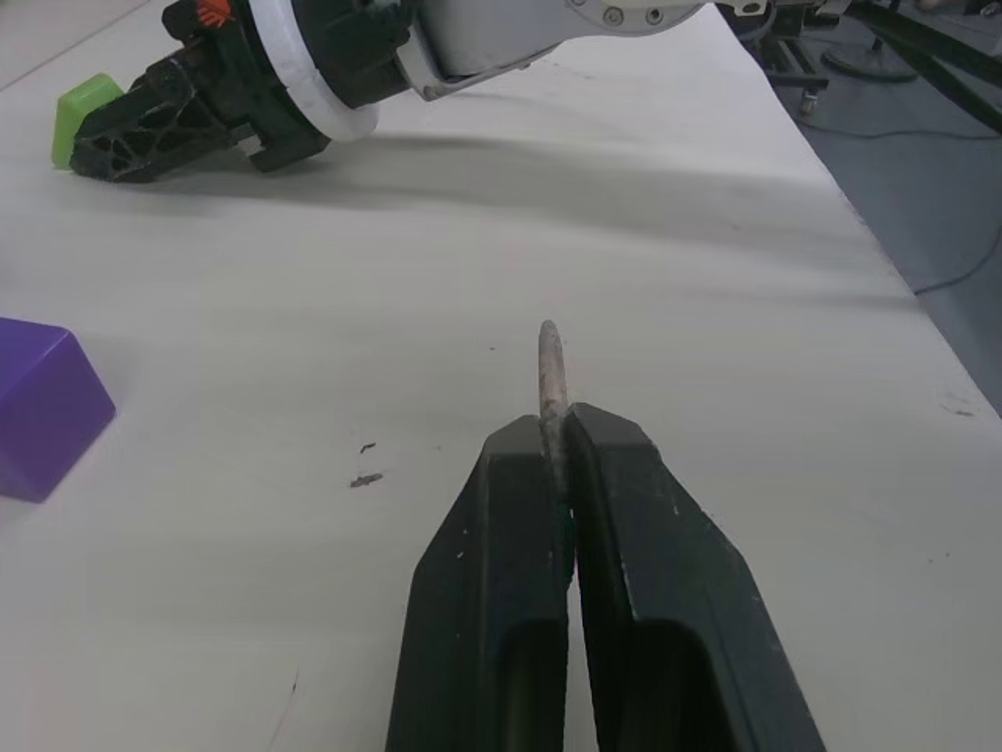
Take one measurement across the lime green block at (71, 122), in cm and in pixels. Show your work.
Actual span ≈ 3.6 cm
Edge pixels: (52, 149), (106, 74)
Span in pixels = √((106 − 52)² + (149 − 74)²) = 92 px
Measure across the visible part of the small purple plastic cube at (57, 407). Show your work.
Actual span ≈ 3.6 cm
Edge pixels: (57, 328), (57, 483)
Span in pixels = 483 − 328 = 155 px
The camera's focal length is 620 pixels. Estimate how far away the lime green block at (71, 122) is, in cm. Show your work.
Depth = focal length × actual span ÷ span in pixels = 620 × 3.6 ÷ 92 = 24.3 cm
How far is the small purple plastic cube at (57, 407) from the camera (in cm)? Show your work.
Depth = focal length × actual span ÷ span in pixels = 620 × 3.6 ÷ 155 = 14.4 cm
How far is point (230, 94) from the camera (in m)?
0.21
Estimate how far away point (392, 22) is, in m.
0.20
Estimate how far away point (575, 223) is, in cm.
22.9
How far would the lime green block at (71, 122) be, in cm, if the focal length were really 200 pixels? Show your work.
Depth = focal length × actual span ÷ span in pixels = 200 × 3.6 ÷ 92 = 7.8 cm
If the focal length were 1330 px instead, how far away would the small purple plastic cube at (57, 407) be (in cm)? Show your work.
Depth = focal length × actual span ÷ span in pixels = 1330 × 3.6 ÷ 155 = 30.9 cm
